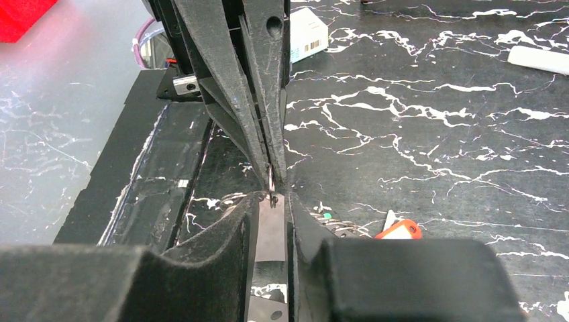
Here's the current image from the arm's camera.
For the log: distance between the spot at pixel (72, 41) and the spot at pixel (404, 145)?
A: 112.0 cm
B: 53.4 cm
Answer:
B: 53.4 cm
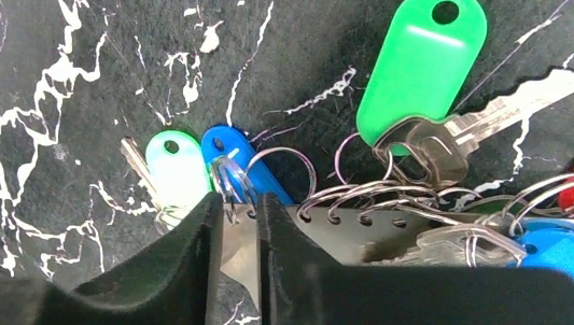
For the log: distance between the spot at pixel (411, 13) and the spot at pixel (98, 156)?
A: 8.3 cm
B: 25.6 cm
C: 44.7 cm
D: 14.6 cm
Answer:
D: 14.6 cm
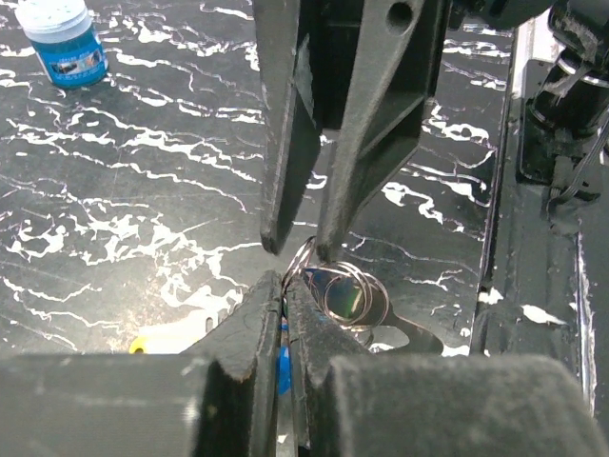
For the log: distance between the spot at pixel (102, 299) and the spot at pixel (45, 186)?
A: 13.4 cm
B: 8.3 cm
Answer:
A: 13.4 cm
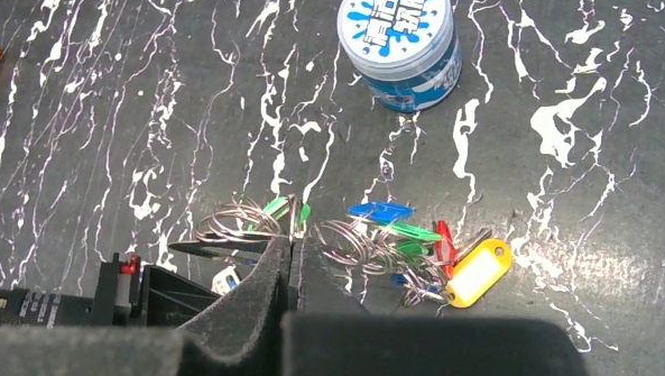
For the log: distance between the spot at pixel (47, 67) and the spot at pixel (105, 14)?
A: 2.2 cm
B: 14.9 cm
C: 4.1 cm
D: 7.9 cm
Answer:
D: 7.9 cm
